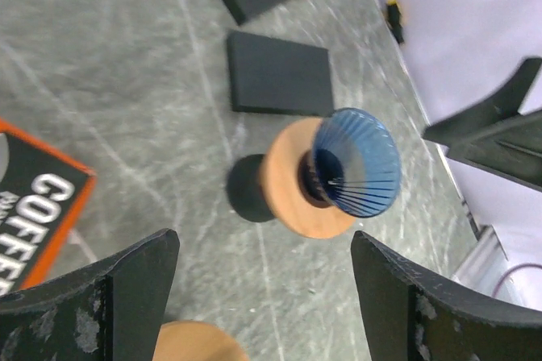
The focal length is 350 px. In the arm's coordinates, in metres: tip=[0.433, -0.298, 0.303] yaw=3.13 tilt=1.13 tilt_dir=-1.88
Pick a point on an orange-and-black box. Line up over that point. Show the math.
Orange-and-black box: at (13, 187)
Spot straight below the gripper: (139, 245)
Offset right in the image ~ -0.115 m
Offset up in the image ~ 0.046 m
Image right, in the arm's axes = (cos(yaw), sin(yaw)) = (cos(3.13), sin(3.13)) = (-1.000, 0.012)
Image up, in the arm's axes = (-sin(yaw), cos(yaw)) = (-0.012, -1.000)
Move = offset right * image right + offset up * image up = -0.115 * (-1.000, 0.012) + 0.046 * (-0.012, -1.000) = (0.114, -0.047) m
Target = tip + move = (0.433, -0.298) + (0.114, -0.047) = (0.547, -0.345) m
Length of the move = sqrt(0.114**2 + (-0.047)**2) = 0.123 m
Already lined up (within 0.02 m)? 0.123 >= 0.02, so no
